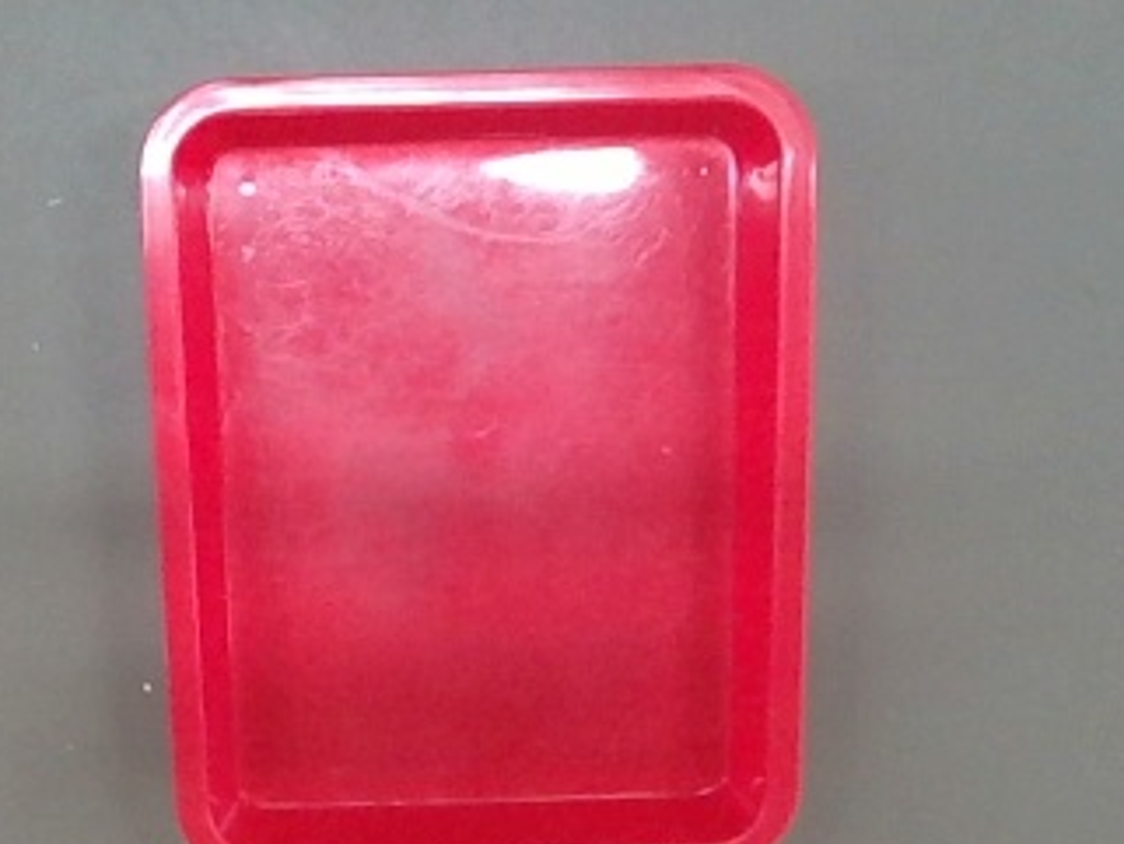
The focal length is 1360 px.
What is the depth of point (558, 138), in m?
0.55
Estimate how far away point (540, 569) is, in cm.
58.6
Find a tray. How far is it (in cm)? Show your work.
Pixel: (481, 323)
Endpoints: (162, 484), (803, 465)
Size in the image = √((803 − 162)² + (484 − 465)²) = 641 px
Real size ≈ 26.1 cm
Distance from the camera = focal length × real size ÷ size in the image = 1360 × 26.1 ÷ 641 = 55.4 cm
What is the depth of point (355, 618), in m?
0.59
